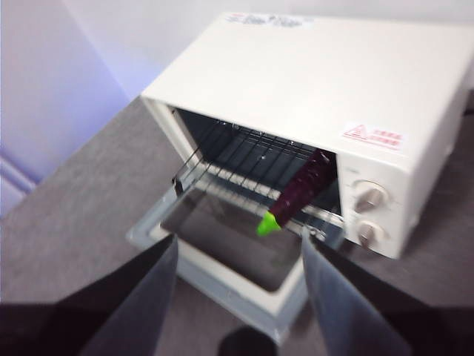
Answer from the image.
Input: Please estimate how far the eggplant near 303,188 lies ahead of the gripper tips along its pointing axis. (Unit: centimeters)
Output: About 26.0 centimeters along the axis.
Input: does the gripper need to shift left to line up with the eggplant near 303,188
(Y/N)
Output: N
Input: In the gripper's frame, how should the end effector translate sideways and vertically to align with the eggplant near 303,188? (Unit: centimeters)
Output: You'd move 7.5 centimeters to the right and 8.8 centimeters down.
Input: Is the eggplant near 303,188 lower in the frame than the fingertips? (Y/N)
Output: N.
